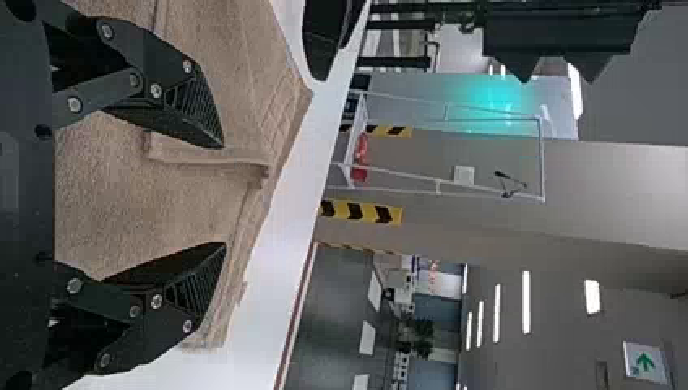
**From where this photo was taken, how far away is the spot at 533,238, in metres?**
Somewhere near 2.076 m.

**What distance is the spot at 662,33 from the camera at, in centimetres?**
Roughly 288.0 cm.

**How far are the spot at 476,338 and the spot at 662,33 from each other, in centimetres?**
923.1 cm

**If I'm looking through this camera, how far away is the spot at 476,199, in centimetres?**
The camera is 215.5 cm from the spot at 476,199.

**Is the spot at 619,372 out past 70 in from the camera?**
Yes

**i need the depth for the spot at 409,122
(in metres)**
The spot at 409,122 sits about 2.510 m away.

